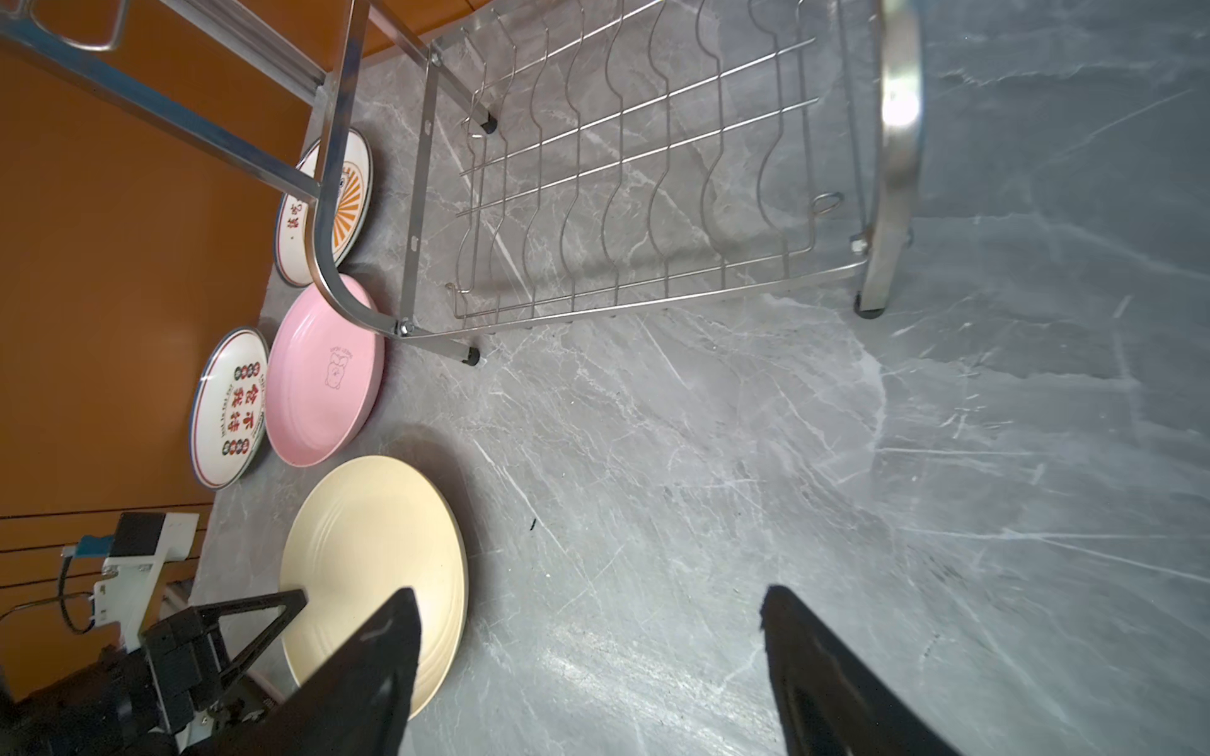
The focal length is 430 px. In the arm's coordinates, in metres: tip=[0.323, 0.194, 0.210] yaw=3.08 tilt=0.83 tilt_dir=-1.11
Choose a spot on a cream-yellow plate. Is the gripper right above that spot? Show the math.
Cream-yellow plate: at (375, 539)
Where the gripper would land: (739, 520)
Offset right in the image: about -0.322 m
Offset up in the image: about -0.027 m
Image right, in the arm's axes = (cos(yaw), sin(yaw)) = (cos(3.08), sin(3.08)) = (-0.998, 0.062)
Image up, in the arm's axes = (-sin(yaw), cos(yaw)) = (-0.062, -0.998)
Move = offset right * image right + offset up * image up = -0.322 * (-0.998, 0.062) + (-0.027) * (-0.062, -0.998) = (0.323, 0.007) m
New position = tip + move = (0.323, 0.194) + (0.323, 0.007) = (0.646, 0.201) m
Distance to move = sqrt(0.323^2 + 0.007^2) = 0.323 m
Lined up (within 0.02 m)? 0.323 >= 0.02, so no
